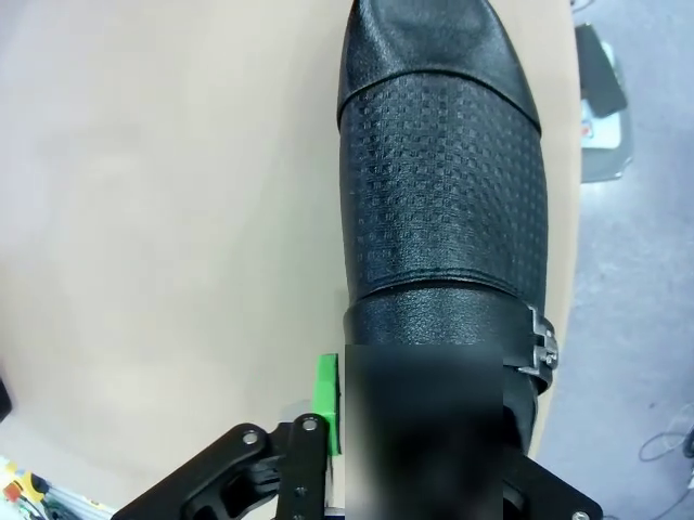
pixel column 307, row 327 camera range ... 21.0cm
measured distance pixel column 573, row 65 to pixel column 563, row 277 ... 10.9cm
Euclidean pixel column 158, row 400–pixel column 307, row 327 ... 13.1cm
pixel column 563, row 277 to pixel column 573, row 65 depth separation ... 3.2cm
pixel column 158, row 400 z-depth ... 24.4cm
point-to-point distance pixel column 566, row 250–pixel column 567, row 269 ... 1.0cm
